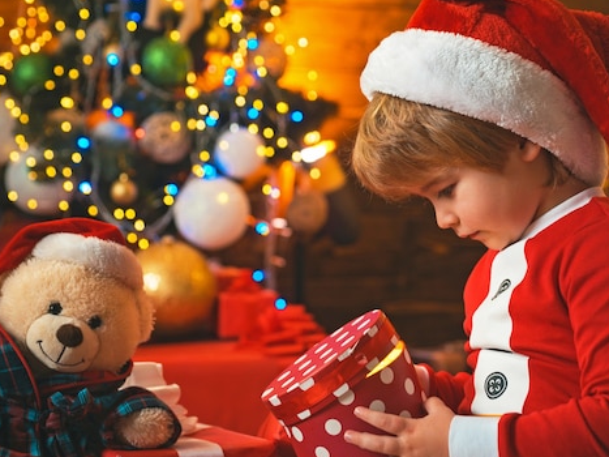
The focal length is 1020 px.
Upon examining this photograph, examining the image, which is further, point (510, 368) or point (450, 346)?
point (450, 346)

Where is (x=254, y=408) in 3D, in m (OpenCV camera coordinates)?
(-0.11, 0.40, 2.29)

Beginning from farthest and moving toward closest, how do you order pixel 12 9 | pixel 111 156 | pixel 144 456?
1. pixel 12 9
2. pixel 111 156
3. pixel 144 456

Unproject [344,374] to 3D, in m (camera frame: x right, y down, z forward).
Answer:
(0.05, 0.16, 1.14)

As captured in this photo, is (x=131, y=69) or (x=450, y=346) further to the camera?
(x=450, y=346)

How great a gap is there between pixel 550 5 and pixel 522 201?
8.9 inches

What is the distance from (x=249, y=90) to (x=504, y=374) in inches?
63.8

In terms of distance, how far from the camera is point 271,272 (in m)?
2.98

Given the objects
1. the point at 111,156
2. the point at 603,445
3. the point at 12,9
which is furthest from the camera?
the point at 12,9

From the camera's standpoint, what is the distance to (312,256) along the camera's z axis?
352 centimetres

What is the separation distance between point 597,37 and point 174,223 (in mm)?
1625

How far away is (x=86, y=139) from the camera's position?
99.9 inches

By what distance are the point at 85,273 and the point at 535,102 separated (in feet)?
2.45

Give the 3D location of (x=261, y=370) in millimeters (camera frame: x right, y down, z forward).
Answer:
(-97, 319, 2313)

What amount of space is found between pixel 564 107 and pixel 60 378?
841 millimetres

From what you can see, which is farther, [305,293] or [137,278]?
[305,293]

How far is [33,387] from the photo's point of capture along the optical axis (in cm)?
152

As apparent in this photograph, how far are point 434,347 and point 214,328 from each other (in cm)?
119

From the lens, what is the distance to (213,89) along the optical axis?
2.68 metres

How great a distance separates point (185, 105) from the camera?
2.61m

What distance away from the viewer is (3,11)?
9.83ft

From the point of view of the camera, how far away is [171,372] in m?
2.22

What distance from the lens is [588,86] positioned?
116cm
